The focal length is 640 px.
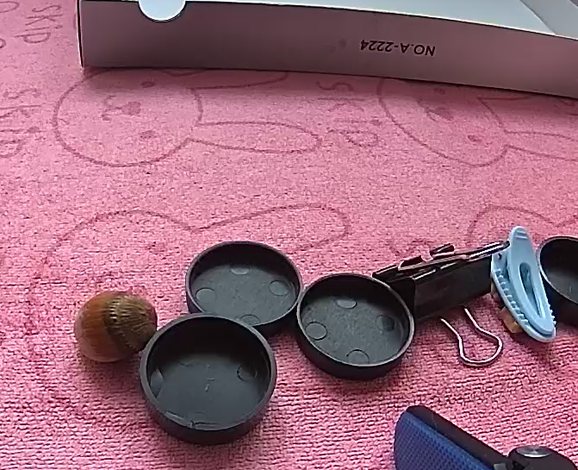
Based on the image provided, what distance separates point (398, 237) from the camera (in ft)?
0.726

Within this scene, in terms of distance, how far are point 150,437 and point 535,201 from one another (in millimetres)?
180

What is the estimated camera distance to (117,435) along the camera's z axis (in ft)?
0.499

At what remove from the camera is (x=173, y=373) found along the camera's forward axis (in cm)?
16.1

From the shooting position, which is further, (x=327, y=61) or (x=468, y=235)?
(x=327, y=61)

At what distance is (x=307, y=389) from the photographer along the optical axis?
0.170 meters

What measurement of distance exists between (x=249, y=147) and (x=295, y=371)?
10.6 centimetres

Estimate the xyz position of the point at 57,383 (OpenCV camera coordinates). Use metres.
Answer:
(-0.061, 0.039, 0.160)

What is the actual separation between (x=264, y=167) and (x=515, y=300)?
4.10 inches

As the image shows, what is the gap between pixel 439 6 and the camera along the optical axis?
40.4cm

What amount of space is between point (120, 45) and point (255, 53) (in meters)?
0.063

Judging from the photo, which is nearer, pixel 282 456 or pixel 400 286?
pixel 282 456

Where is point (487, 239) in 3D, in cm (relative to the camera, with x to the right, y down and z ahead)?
(7.2, 0.1, 22.7)

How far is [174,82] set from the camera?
11.21 inches

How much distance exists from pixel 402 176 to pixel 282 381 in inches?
4.29

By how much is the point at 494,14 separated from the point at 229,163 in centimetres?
26.6

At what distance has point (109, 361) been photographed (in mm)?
162

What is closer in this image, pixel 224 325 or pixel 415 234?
pixel 224 325

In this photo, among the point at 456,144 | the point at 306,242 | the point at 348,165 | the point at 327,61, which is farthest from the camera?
the point at 327,61

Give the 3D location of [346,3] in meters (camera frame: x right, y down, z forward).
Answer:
(0.039, -0.143, 0.383)

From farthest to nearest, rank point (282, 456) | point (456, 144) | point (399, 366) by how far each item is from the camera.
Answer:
point (456, 144) → point (399, 366) → point (282, 456)

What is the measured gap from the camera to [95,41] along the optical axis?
0.276 metres

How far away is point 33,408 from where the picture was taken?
0.153m
